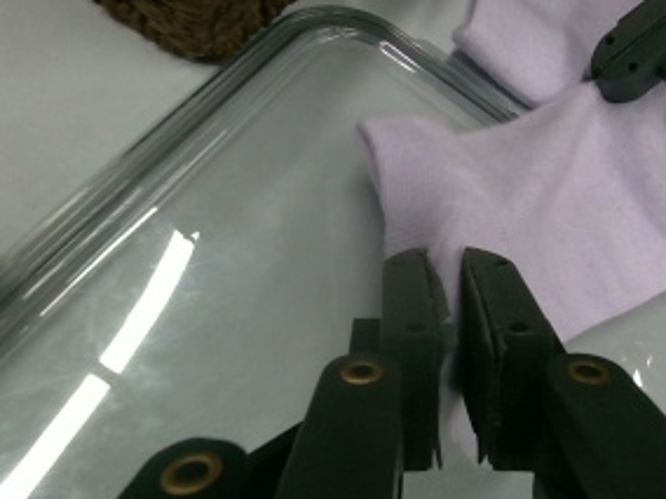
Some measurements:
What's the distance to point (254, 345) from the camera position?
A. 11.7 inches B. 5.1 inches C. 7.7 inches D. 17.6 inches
B
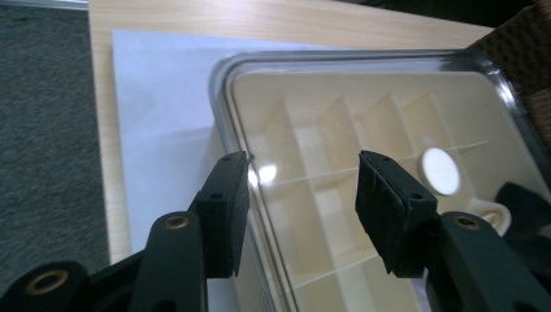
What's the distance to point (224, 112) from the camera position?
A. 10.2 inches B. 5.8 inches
B
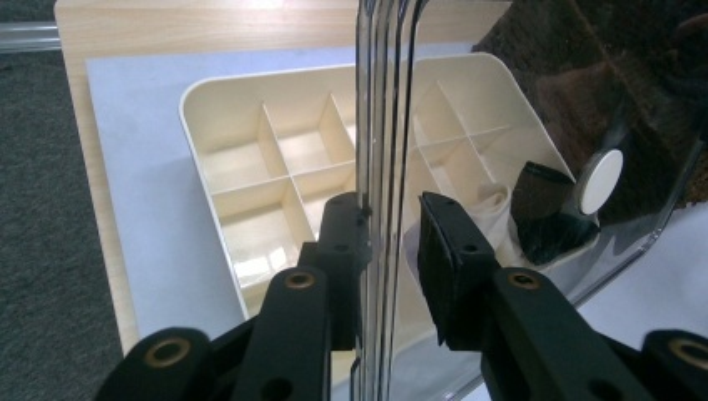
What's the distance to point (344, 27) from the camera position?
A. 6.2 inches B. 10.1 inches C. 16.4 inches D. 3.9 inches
C
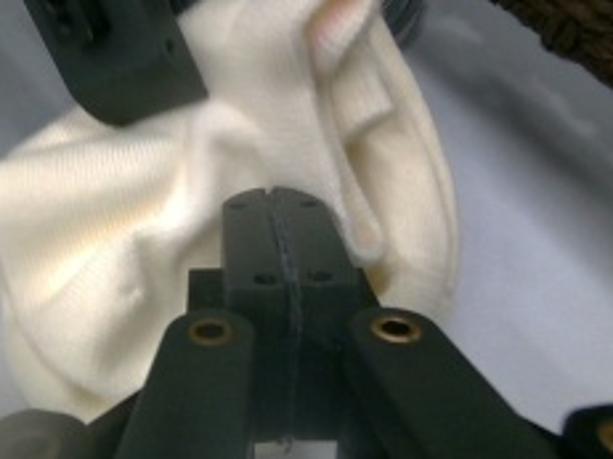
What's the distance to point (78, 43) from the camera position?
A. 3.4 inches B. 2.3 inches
A
